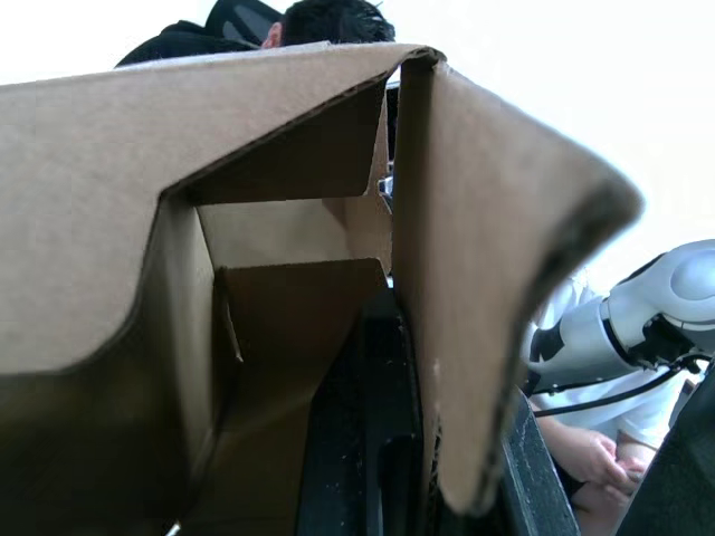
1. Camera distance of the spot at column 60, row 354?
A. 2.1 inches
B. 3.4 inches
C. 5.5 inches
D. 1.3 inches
B
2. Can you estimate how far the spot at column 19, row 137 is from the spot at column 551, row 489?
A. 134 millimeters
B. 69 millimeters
A
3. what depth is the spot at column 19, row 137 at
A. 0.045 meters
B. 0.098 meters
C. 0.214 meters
B
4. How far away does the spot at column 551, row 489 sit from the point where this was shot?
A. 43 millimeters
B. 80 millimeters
B
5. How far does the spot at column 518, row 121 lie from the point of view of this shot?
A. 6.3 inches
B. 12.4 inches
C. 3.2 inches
C
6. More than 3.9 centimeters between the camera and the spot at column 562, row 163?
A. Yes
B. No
A
